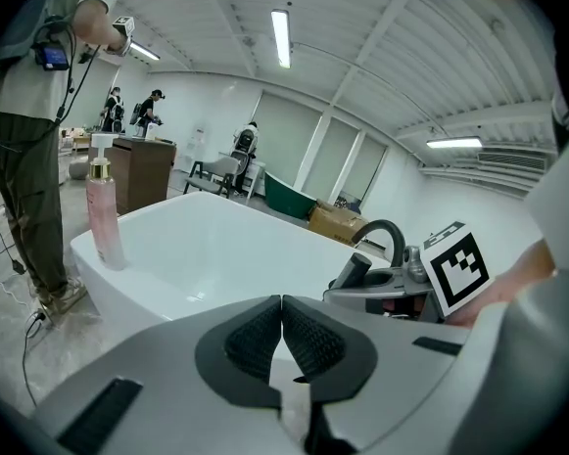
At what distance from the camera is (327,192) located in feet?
11.61

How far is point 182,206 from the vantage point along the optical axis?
24.04 inches

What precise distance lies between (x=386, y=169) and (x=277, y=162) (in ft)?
8.77

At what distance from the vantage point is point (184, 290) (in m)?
0.63

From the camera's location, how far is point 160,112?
262.3cm

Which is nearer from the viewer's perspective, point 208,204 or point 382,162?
point 208,204

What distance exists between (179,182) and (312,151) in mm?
2895

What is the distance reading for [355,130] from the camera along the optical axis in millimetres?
2952

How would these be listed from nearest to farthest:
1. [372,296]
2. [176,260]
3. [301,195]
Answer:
[372,296], [176,260], [301,195]

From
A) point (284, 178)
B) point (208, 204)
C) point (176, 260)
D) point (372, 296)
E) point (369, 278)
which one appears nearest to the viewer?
point (372, 296)

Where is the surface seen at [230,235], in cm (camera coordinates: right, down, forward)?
(-31.7, 4.8, 84.1)

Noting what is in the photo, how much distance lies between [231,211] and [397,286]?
81.6 cm

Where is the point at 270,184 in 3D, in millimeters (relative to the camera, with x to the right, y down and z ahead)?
(-271, -862, 2871)

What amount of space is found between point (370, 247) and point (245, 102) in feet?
15.35

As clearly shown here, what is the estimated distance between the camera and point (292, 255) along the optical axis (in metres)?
0.89

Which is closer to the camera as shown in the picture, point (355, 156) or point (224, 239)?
point (224, 239)

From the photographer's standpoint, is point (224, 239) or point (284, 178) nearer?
point (224, 239)

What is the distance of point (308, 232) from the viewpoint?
89.4 centimetres

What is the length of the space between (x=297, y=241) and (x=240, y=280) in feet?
1.43

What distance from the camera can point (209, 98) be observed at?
8.618 ft

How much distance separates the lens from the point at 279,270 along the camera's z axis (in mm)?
908

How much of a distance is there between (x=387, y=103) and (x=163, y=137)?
5.31 metres

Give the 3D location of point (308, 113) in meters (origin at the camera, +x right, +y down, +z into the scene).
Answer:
(0.587, -2.639, 2.869)
